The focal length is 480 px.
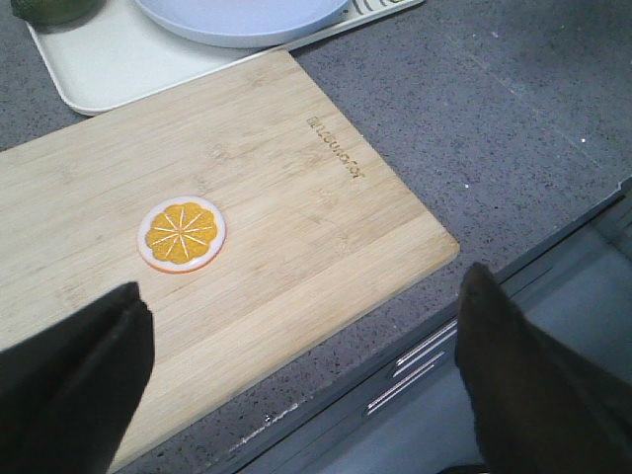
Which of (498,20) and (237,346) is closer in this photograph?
(237,346)

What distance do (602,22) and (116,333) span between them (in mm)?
554

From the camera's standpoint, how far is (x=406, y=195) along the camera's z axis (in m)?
0.35

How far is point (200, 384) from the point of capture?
0.28m

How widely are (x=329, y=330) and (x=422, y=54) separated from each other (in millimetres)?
285

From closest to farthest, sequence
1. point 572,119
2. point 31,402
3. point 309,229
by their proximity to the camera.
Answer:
point 31,402 < point 309,229 < point 572,119

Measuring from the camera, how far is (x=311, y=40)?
44.9 centimetres

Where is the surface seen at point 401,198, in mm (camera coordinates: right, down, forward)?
(61, -12, 349)

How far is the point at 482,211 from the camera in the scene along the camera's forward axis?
360mm

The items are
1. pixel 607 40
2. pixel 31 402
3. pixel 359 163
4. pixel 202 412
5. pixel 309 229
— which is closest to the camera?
pixel 31 402

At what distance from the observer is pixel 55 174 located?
1.137 ft

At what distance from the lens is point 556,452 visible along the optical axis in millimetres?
74

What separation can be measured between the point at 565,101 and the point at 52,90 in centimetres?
43.8

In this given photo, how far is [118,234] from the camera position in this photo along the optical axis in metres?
0.32

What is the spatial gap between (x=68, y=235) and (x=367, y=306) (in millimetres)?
201

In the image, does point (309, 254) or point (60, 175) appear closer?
point (309, 254)

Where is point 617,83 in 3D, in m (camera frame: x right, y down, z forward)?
(0.270, -0.118, 0.437)

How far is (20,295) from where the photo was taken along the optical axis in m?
0.30

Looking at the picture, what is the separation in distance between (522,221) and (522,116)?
0.11 meters

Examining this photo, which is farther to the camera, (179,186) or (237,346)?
(179,186)

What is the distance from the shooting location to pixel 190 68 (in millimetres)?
430

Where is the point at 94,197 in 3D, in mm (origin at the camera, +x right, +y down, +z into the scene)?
(-154, -12, 338)

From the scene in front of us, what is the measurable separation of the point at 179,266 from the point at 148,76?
198mm
